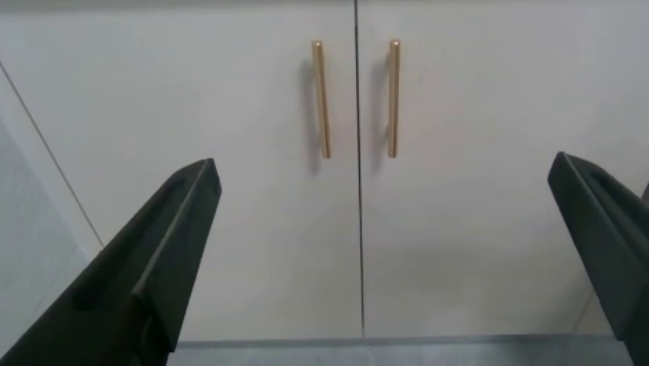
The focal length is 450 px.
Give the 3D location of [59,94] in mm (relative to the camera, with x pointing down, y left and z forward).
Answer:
(-106, 315, 548)

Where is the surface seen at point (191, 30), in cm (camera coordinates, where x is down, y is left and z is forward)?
(-16.4, 14.3, 49.1)

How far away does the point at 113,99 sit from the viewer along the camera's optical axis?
55.0 centimetres

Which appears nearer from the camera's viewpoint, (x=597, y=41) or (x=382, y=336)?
(x=597, y=41)

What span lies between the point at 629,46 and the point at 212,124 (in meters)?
0.502

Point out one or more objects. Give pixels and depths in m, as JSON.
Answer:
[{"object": "cabinet doors", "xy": [349, 142], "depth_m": 0.580}]

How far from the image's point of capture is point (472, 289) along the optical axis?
77.7 cm

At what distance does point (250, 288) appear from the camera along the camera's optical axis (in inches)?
30.88

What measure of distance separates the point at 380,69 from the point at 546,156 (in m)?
0.263

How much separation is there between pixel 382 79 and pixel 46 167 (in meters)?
0.468

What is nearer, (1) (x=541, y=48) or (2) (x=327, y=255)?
(1) (x=541, y=48)

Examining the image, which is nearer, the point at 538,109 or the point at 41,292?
the point at 538,109

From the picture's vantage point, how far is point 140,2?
473mm

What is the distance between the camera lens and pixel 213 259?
734 millimetres

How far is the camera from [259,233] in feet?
2.278

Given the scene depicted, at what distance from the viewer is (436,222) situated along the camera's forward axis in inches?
26.38

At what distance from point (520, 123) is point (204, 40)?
0.394m

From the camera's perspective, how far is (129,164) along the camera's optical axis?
614 mm
